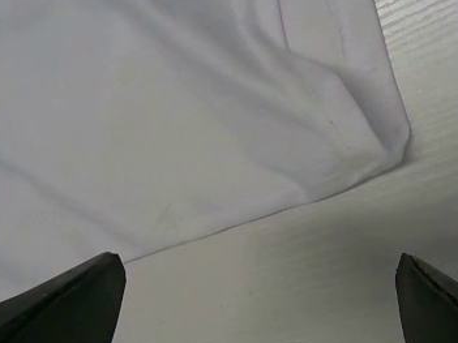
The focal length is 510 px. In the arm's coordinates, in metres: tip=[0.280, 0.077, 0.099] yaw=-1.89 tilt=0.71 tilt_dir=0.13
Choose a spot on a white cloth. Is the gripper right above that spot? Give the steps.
White cloth: pixel (133, 73)
Going straight down, the gripper lands at: (335, 200)
Error right in the image ~ -0.100 m
Error up in the image ~ 0.054 m
Image right, in the arm's axes = (cos(yaw), sin(yaw)) = (cos(-1.89), sin(-1.89)) = (-0.314, -0.949)
Image up, in the arm's axes = (-sin(yaw), cos(yaw)) = (0.949, -0.314)
Move = error right * image right + error up * image up = -0.100 * (-0.314, -0.949) + 0.054 * (0.949, -0.314) = (0.083, 0.078) m
Goal = tip + move = (0.280, 0.077) + (0.083, 0.078) = (0.363, 0.155) m
Length of the move = sqrt(0.083**2 + 0.078**2) = 0.114 m
Lined up (within 0.02 m)? 0.114 >= 0.02, so no
